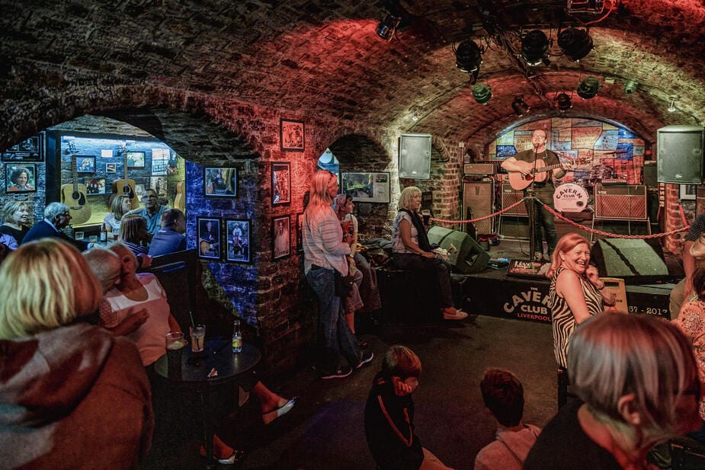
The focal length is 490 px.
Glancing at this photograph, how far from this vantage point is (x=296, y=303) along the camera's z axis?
16.9 ft

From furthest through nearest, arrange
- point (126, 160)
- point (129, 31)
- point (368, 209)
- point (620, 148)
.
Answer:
point (620, 148)
point (126, 160)
point (368, 209)
point (129, 31)

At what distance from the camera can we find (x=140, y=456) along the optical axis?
1722 mm

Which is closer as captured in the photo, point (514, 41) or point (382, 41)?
point (382, 41)

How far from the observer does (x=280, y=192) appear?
4.83m

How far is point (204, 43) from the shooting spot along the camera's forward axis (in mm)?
3293

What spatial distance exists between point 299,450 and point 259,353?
759 mm

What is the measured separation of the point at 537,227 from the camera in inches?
311

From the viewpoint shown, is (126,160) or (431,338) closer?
(431,338)

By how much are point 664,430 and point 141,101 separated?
3.43 m

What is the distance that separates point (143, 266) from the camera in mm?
3344

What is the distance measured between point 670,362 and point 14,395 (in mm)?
1714

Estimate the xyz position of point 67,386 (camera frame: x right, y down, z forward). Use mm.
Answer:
(-836, 445, 1430)

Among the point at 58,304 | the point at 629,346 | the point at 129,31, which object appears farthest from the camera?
the point at 129,31

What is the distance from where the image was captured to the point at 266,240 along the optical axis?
4.67 metres

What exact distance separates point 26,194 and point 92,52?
539 centimetres

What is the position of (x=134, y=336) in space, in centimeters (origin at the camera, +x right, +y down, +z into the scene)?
(-134, 62, 299)

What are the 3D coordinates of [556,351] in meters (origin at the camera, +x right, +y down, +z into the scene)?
(1.37, 0.78, 3.26)

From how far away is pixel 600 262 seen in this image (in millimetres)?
5902

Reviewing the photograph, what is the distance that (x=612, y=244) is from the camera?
604 cm

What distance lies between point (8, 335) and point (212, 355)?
1.98m

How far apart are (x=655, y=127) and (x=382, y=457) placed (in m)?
9.77

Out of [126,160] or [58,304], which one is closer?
[58,304]
